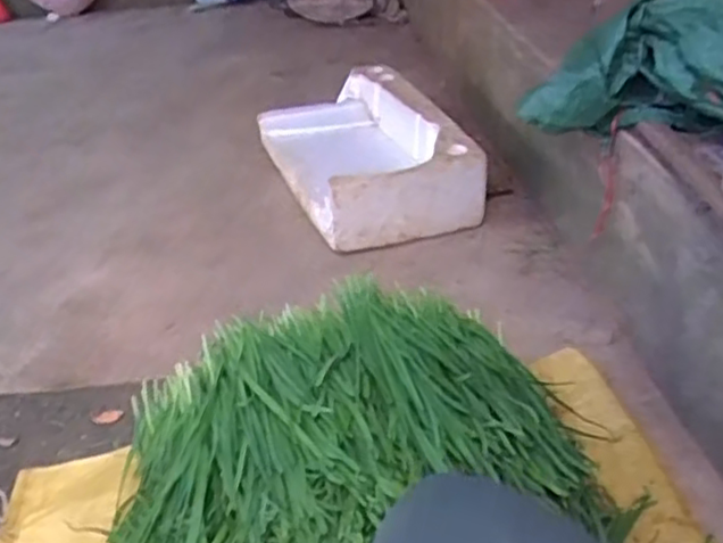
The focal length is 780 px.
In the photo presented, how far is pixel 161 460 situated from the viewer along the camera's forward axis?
1009mm

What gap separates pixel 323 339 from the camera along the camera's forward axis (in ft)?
3.369

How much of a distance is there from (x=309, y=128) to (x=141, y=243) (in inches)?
22.36

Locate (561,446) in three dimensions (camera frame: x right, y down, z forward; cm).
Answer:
(24.4, 21.4, 95.7)

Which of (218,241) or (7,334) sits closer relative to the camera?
(7,334)

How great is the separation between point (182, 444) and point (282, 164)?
1044 mm

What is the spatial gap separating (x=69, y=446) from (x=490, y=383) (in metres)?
0.689

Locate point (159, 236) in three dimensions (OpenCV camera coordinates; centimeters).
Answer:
(-45.0, -7.8, 172.6)

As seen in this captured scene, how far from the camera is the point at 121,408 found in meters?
1.280

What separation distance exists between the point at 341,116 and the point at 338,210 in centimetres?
59.9

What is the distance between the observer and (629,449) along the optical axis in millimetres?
1095

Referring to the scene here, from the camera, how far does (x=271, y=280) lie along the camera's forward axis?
1.647 m

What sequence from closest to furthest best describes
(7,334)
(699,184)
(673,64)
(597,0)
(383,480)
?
(383,480)
(699,184)
(673,64)
(7,334)
(597,0)

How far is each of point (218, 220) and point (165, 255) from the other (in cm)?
16.3

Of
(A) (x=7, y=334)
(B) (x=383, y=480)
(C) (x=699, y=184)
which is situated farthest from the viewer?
(A) (x=7, y=334)

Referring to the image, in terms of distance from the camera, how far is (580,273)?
1.499 m

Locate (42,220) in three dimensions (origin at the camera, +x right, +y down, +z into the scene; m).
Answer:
(-0.688, -0.110, 1.668)

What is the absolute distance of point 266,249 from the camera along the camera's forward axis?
5.558ft

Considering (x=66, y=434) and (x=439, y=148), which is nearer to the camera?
(x=66, y=434)

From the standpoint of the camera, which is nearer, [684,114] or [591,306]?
[684,114]

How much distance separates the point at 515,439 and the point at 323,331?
290 millimetres

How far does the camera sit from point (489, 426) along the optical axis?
881 mm

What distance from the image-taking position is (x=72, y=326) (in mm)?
1453
